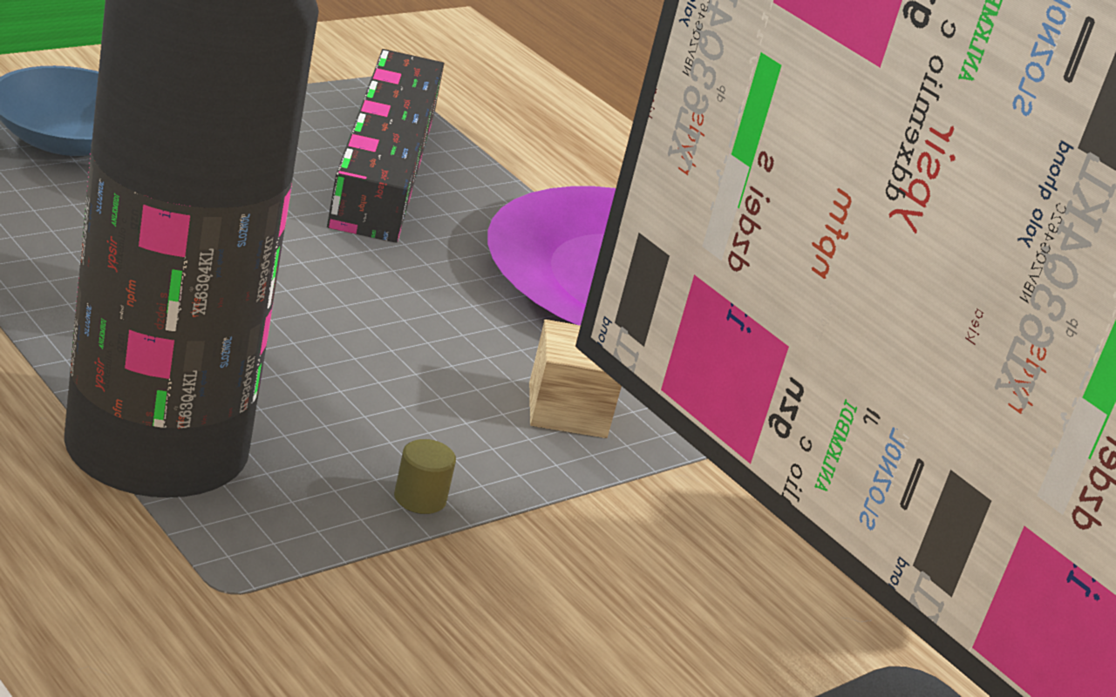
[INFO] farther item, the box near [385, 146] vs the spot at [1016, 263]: box near [385, 146]
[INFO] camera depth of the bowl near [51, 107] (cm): 117.4
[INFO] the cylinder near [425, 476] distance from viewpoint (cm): 90.6
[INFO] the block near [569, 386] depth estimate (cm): 98.9
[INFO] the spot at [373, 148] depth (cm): 115.0
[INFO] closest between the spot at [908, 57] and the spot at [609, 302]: spot at [908, 57]
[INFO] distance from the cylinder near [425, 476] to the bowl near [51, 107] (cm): 42.1
